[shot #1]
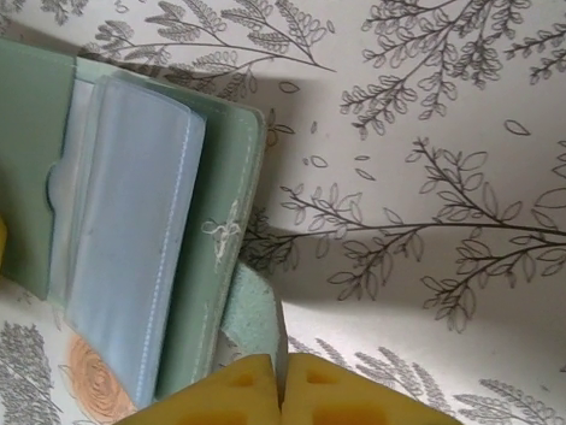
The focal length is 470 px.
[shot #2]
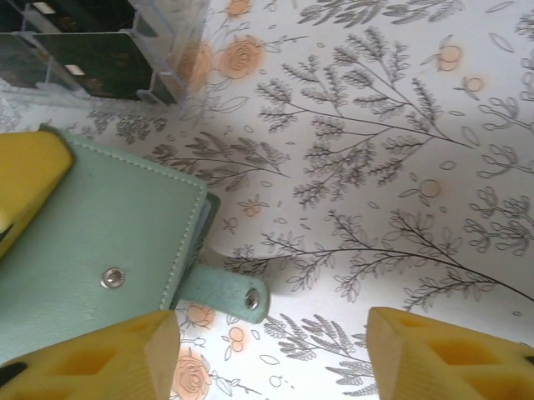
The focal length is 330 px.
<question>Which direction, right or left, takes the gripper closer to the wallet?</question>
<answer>left</answer>
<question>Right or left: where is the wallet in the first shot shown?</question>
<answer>left</answer>
